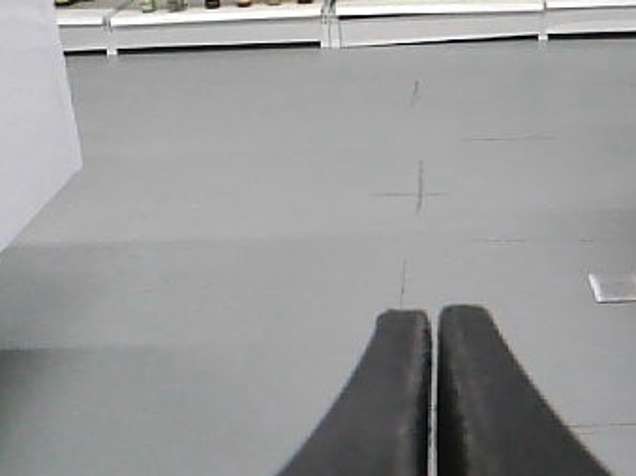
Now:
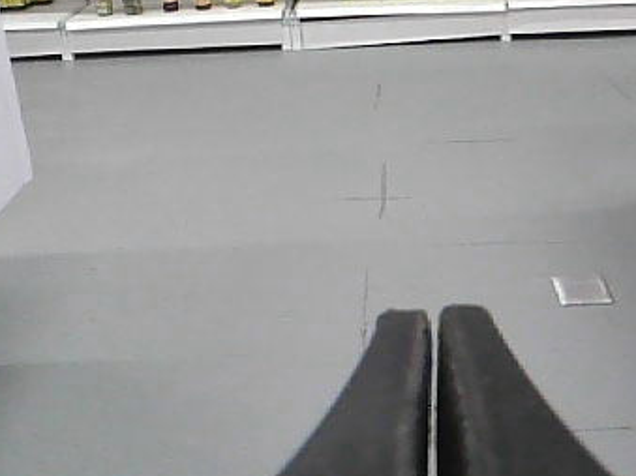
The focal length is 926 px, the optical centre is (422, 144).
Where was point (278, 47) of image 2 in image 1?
[317, 45]
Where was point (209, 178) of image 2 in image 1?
[249, 172]
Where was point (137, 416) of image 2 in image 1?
[181, 401]
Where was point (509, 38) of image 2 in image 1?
[546, 37]
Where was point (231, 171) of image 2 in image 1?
[271, 165]
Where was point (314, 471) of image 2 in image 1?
on the gripper
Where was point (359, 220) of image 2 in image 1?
[396, 215]
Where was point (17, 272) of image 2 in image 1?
[65, 260]
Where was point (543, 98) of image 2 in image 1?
[580, 97]
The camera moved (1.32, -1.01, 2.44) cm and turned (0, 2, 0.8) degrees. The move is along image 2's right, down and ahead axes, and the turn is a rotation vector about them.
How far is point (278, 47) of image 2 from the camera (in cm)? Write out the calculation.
Same point in image 1: (317, 45)
Lens distortion: small
Corrected for the turn = (317, 45) rotated by (0, -2, -0.8) degrees = (283, 46)
Shift in x = 283 - 278 = 5 px, too small to triangulate
Depth: about 400.1 cm
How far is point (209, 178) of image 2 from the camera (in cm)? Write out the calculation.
Same point in image 1: (249, 172)
Lens distortion: small
Corrected for the turn = (249, 172) rotated by (0, -2, -0.8) degrees = (216, 175)
Shift in x = 216 - 209 = 7 px, too small to triangulate
Depth: about 267.4 cm
